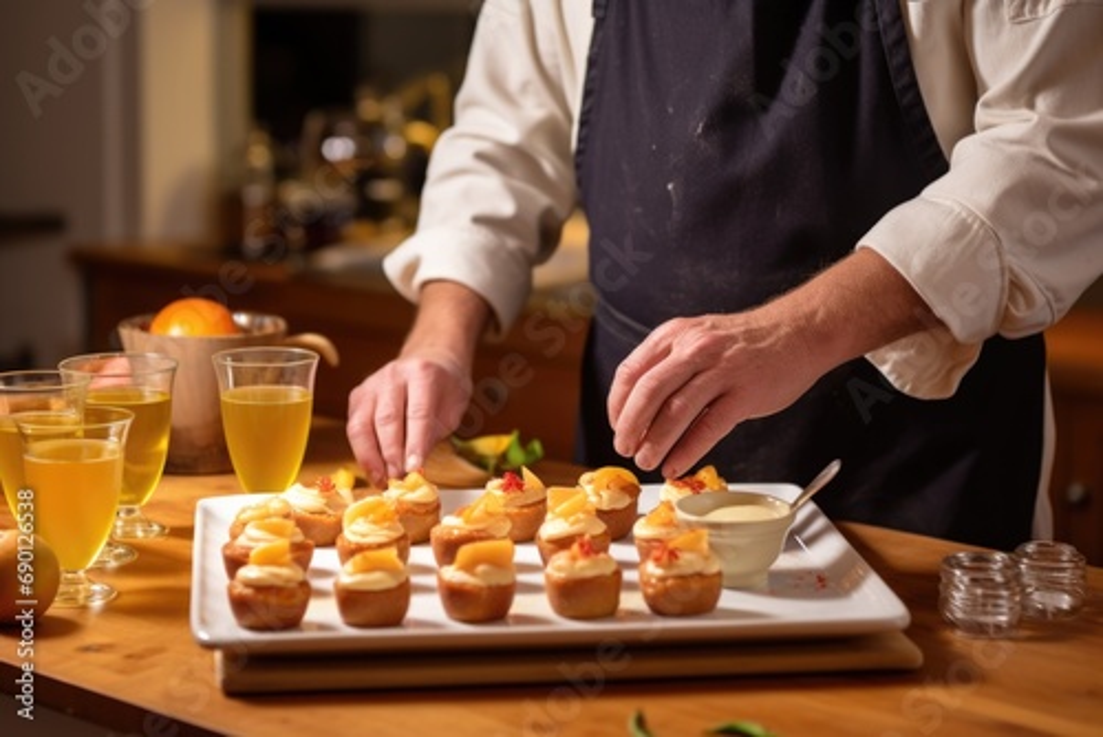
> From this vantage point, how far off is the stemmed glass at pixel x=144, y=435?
192.5 cm
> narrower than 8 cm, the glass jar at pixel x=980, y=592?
Yes
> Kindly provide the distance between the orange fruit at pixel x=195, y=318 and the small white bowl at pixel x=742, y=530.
58.5 cm
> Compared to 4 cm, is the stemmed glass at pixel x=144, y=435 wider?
Yes
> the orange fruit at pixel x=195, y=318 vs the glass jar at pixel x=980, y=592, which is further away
The orange fruit
